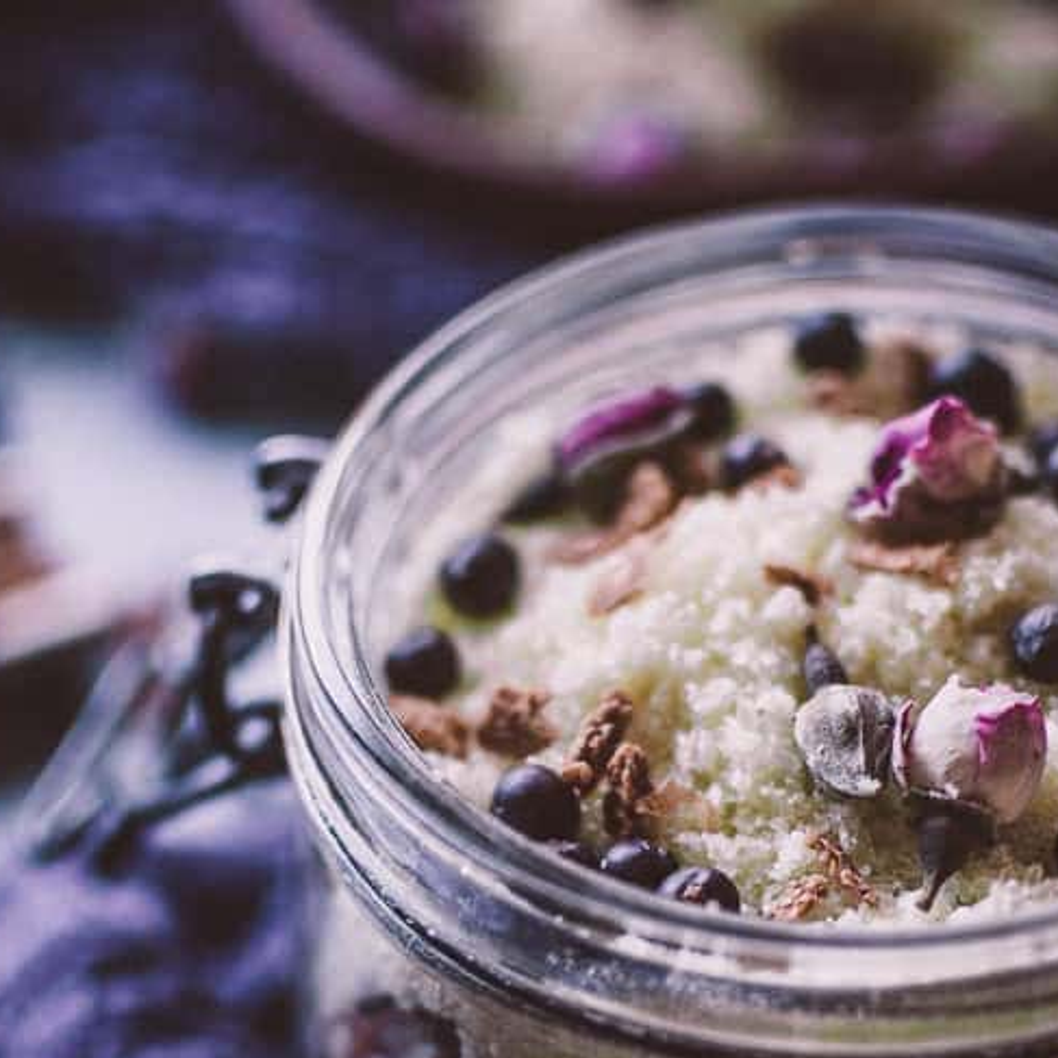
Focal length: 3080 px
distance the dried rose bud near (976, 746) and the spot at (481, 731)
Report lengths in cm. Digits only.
4.7

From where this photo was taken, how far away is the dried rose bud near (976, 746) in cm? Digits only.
25.2

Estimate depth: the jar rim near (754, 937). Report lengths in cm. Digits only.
23.7

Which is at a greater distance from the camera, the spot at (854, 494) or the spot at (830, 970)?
spot at (854, 494)

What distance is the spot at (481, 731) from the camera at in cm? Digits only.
27.4

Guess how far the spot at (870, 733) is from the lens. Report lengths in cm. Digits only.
25.9

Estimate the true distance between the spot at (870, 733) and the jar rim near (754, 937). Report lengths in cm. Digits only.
2.9

